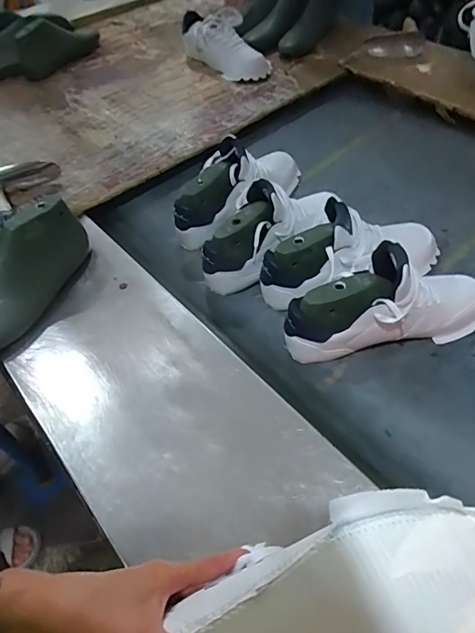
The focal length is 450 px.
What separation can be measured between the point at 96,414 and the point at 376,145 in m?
0.754

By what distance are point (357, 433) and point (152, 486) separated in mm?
243

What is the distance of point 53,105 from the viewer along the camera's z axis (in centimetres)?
107.0

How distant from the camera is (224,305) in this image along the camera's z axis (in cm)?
69.1

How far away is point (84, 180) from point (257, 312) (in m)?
0.433

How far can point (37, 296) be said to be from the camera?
625 millimetres

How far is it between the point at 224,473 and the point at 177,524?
2.77 inches

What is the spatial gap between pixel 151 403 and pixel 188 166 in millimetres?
521

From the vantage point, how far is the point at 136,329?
62.3 centimetres

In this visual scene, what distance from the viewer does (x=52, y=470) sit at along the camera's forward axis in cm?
125.1

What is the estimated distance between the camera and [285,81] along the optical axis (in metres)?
1.028

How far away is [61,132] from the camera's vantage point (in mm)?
1008

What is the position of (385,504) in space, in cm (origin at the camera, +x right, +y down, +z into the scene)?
(9.9, 12.5, 29.6)

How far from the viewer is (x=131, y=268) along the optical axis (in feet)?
2.362

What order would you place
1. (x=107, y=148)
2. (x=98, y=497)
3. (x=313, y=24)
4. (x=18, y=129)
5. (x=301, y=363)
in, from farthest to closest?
(x=313, y=24)
(x=18, y=129)
(x=107, y=148)
(x=301, y=363)
(x=98, y=497)

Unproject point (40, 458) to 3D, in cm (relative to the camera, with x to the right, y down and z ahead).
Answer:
(-55.1, 39.6, 124.5)

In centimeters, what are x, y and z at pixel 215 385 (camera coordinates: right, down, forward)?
(-2.7, 8.5, 55.1)

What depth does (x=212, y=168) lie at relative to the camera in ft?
2.405

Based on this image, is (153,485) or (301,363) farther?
(301,363)

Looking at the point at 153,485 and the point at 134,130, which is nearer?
the point at 153,485

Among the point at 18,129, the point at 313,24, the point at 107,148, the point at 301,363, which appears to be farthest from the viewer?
the point at 313,24

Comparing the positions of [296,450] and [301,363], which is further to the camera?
[301,363]

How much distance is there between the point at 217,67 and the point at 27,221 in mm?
740
